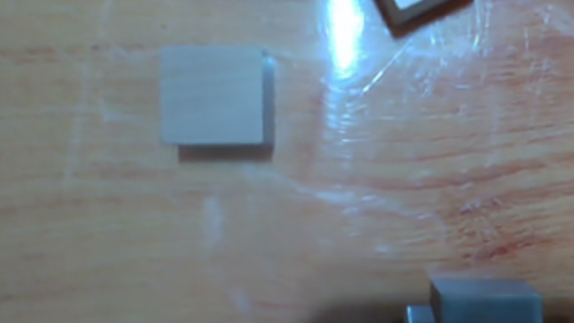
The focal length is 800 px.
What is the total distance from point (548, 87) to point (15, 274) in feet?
0.600

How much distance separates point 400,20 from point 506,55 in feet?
0.125

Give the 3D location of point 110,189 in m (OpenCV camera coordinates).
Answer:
(-0.056, 0.009, 0.267)

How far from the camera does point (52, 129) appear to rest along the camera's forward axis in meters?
0.269

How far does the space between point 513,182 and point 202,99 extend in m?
0.104

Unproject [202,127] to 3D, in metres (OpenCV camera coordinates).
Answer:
(-0.024, -0.010, 0.233)

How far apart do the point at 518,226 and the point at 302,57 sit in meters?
0.090

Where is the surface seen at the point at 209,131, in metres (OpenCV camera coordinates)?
(-0.022, -0.009, 0.233)

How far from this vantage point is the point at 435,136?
0.258 metres

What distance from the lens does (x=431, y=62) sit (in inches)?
10.15

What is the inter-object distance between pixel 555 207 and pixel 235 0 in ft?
0.409

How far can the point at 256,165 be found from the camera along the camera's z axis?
26.3 centimetres

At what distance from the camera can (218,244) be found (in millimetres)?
264

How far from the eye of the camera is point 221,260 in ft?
0.866

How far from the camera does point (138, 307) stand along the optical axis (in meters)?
0.266

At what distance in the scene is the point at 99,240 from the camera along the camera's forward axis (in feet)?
0.877

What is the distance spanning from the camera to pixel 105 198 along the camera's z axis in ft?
0.877

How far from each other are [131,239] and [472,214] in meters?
0.111
